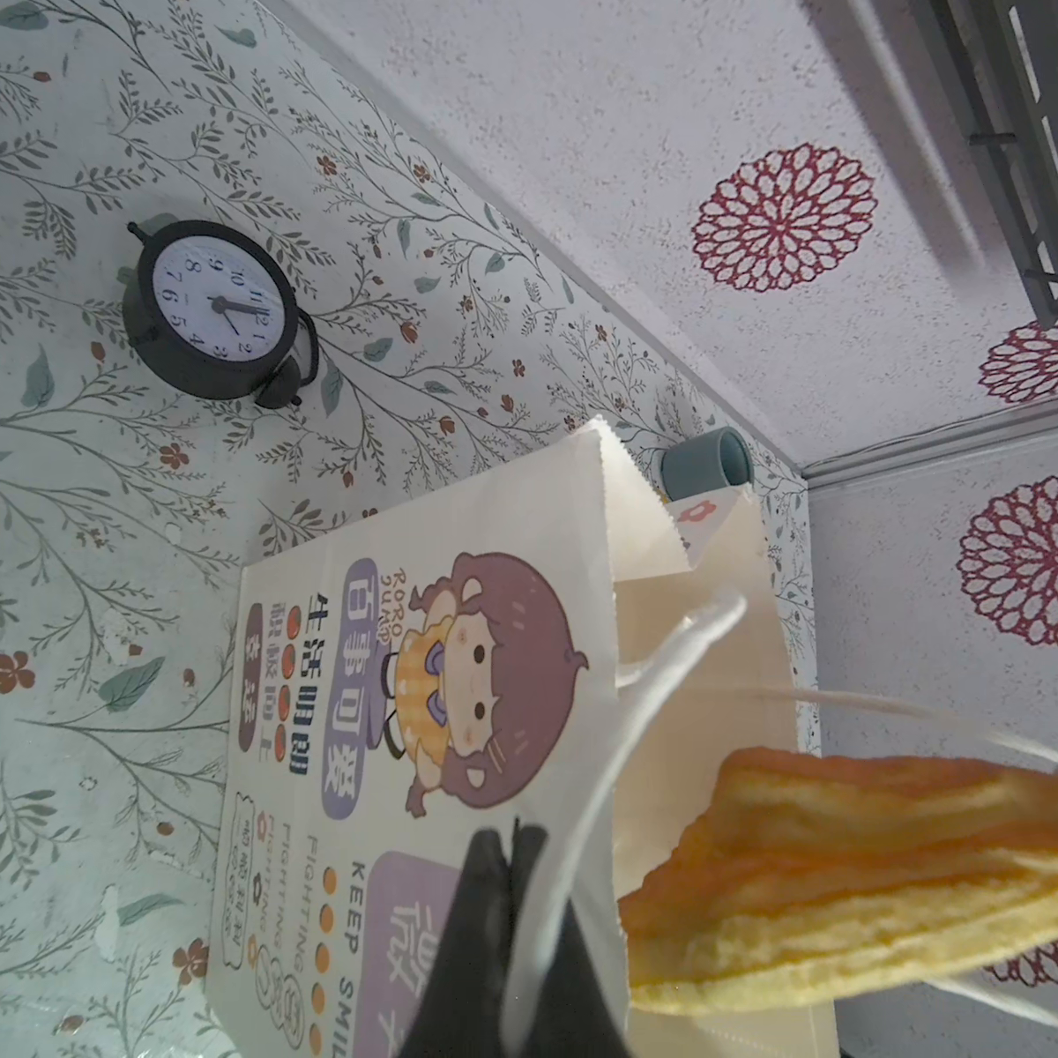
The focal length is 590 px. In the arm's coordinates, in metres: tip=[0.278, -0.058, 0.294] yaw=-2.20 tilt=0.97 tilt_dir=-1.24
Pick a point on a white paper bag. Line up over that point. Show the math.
White paper bag: pixel (451, 689)
Where the gripper would land: (511, 865)
Gap right in the image: about 0.011 m (as if seen from straight overhead; perspective puts the point's pixel left of the landing spot)
Gap up in the image: about 0.027 m
Image right, in the arm's axes = (cos(yaw), sin(yaw)) = (cos(-2.20), sin(-2.20)) = (-0.589, -0.808)
Image up, in the arm's axes = (-sin(yaw), cos(yaw)) = (0.808, -0.589)
Move = gap right * image right + gap up * image up = 0.011 * (-0.589, -0.808) + 0.027 * (0.808, -0.589) = (0.015, -0.025) m
Target = tip + move = (0.278, -0.058) + (0.015, -0.025) = (0.293, -0.083) m
Length of the move = sqrt(0.015^2 + (-0.025)^2) = 0.029 m
Lined up to begin with (within 0.02 m)? 0.029 >= 0.02, so no
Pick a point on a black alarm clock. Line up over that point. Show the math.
Black alarm clock: pixel (217, 310)
Where the gripper would land: (511, 865)
Gap right in the image: about -0.004 m
Gap up in the image: about 0.230 m
Image right, in the arm's axes = (cos(yaw), sin(yaw)) = (cos(-2.20), sin(-2.20)) = (-0.589, -0.808)
Image up, in the arm's axes = (-sin(yaw), cos(yaw)) = (0.808, -0.589)
Move = gap right * image right + gap up * image up = -0.004 * (-0.589, -0.808) + 0.230 * (0.808, -0.589) = (0.188, -0.132) m
Target = tip + move = (0.278, -0.058) + (0.188, -0.132) = (0.466, -0.190) m
Length of the move = sqrt(0.188^2 + (-0.132)^2) = 0.230 m
Lined up to begin with (within 0.02 m)? 0.230 >= 0.02, so no
